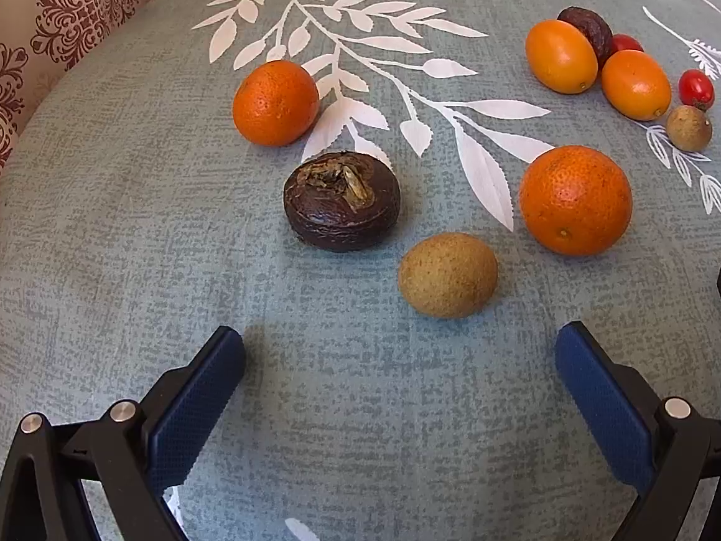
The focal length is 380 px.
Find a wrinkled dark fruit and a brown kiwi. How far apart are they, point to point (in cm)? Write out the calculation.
Wrinkled dark fruit: at (342, 200), depth ≈ 11.7 cm
Brown kiwi: at (446, 274), depth ≈ 10.2 cm
Difference across the image ≈ 3.7 cm
Depth difference = 11.7 - 10.2 = 1.5 cm
Distance = √(difference across the image² + depth difference²) = √(3.7² + 1.5²) = 4.0 cm
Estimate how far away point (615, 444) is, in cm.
6.4
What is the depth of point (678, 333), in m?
0.10
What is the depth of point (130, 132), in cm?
16.5
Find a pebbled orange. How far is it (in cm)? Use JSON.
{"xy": [576, 200], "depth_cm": 10.7}
